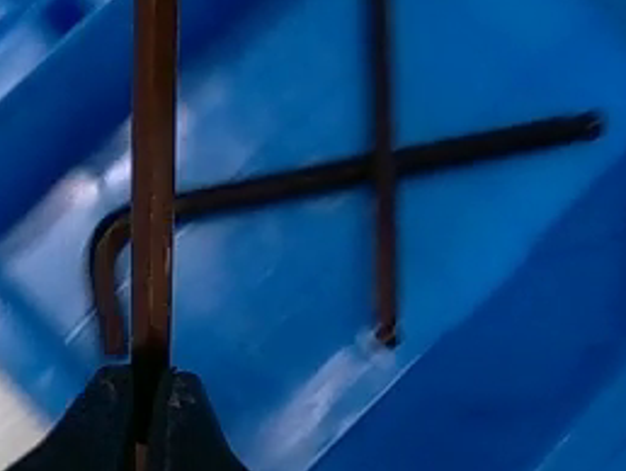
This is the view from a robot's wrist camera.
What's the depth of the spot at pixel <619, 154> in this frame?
337 millimeters
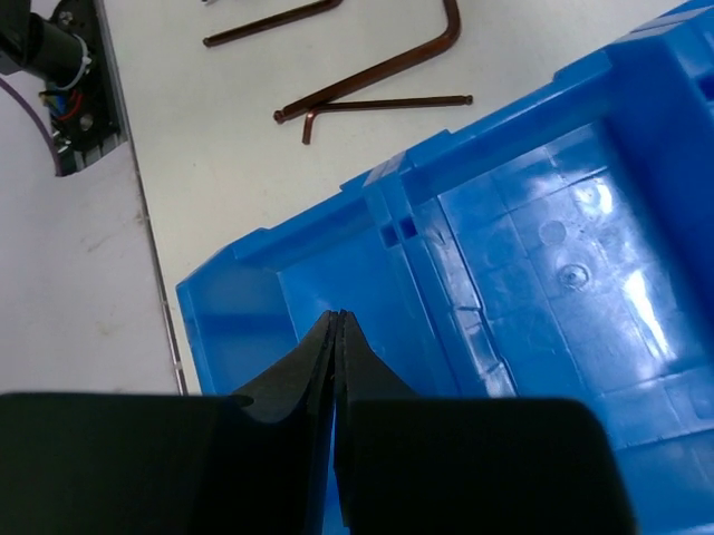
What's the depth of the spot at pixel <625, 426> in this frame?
270 millimeters
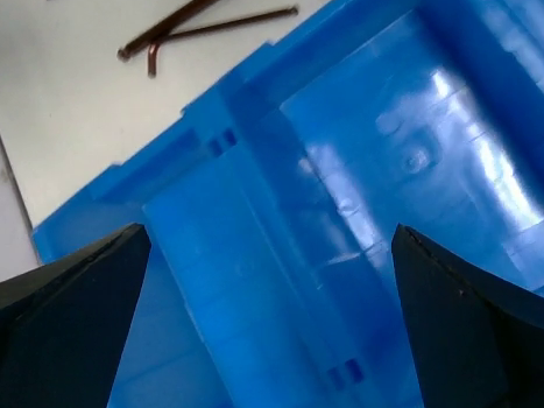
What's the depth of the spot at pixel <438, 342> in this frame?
107 millimeters
